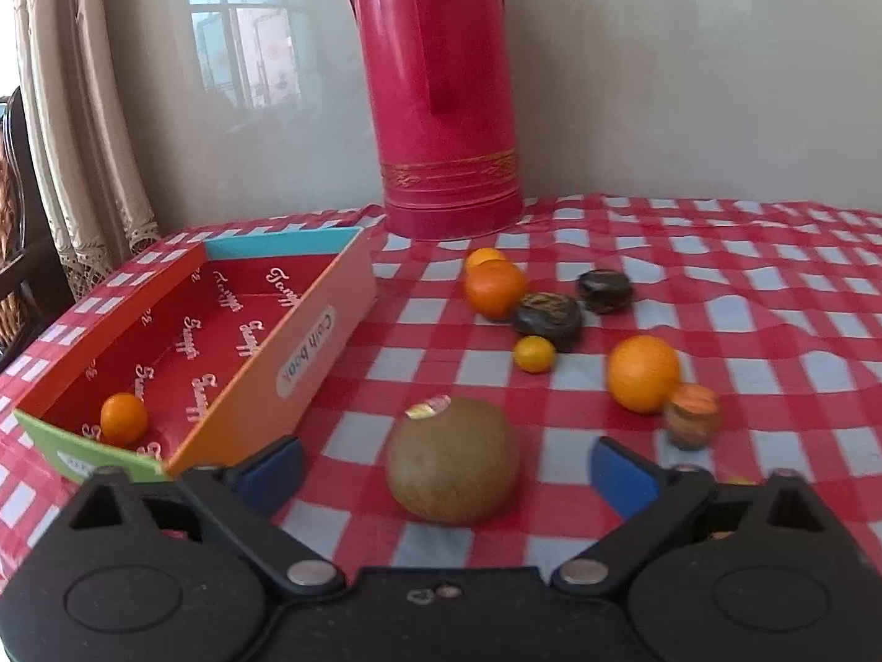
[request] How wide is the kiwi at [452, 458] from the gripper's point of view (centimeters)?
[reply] 5.6
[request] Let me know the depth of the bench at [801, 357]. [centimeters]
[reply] 22.7
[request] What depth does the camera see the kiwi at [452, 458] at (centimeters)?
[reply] 16.9
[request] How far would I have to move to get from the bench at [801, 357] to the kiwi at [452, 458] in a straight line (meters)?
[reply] 0.230
